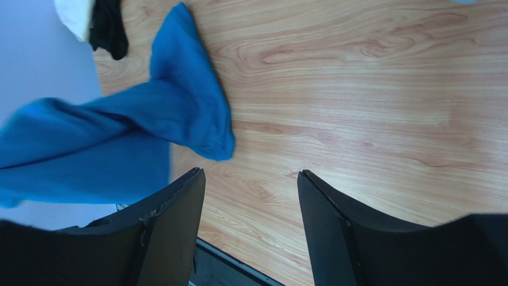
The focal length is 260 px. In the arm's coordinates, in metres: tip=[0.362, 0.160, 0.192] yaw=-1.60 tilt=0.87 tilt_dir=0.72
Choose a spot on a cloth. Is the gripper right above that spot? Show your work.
Cloth: at (85, 151)
Going straight down, the gripper lands at: (353, 120)
Offset right in the image ≈ -0.256 m
Offset up in the image ≈ -0.039 m
Image right, in the arm's axes = (cos(yaw), sin(yaw)) = (cos(-1.60), sin(-1.60)) = (-0.029, -1.000)
Image up, in the arm's axes = (-sin(yaw), cos(yaw)) = (1.000, -0.029)
Move = offset right * image right + offset up * image up = -0.256 * (-0.029, -1.000) + (-0.039) * (1.000, -0.029) = (-0.032, 0.257) m
Goal = tip + move = (0.362, 0.160) + (-0.032, 0.257) = (0.330, 0.417) m
Length of the move = sqrt((-0.032)^2 + 0.257^2) = 0.259 m
Lined up (within 0.02 m)? 0.259 >= 0.02, so no
